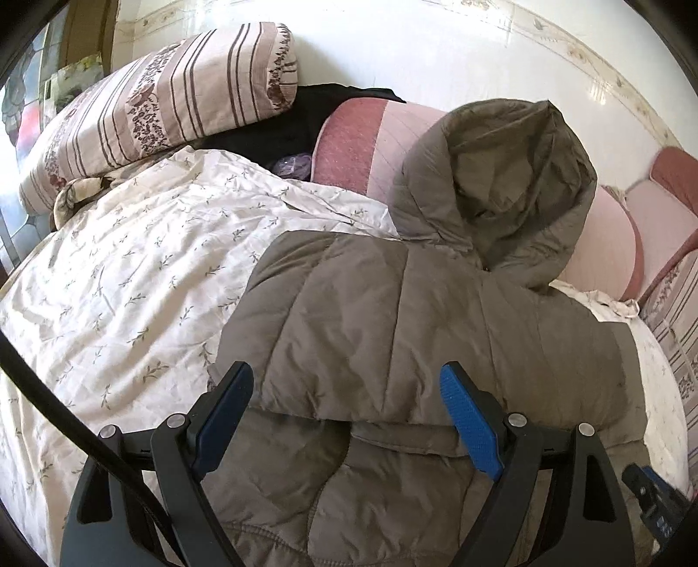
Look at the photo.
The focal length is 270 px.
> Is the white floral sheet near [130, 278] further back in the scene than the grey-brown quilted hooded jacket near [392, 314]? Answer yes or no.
Yes
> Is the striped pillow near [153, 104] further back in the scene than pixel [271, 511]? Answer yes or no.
Yes
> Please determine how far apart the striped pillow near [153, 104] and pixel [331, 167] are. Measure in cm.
35.2 centimeters
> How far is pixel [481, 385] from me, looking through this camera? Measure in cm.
14.5 centimeters
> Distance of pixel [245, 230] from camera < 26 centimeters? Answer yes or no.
No
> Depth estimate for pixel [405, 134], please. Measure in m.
0.364 meters
